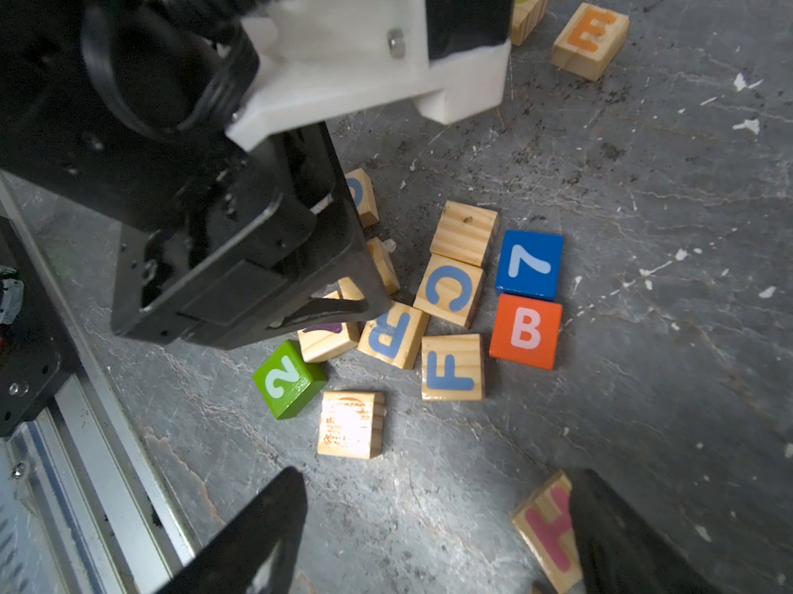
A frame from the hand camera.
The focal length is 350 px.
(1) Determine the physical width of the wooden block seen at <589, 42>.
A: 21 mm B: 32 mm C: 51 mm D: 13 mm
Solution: B
